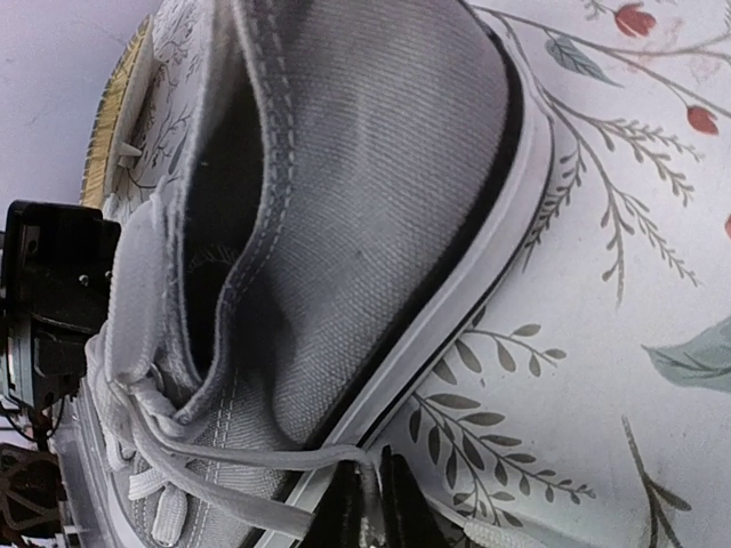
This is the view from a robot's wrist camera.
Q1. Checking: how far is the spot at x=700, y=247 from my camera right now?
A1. 5.7 cm

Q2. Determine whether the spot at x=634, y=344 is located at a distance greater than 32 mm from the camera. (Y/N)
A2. Y

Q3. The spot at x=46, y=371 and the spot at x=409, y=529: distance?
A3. 16.4 cm

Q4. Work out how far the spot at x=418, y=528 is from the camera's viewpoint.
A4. 6.1 cm

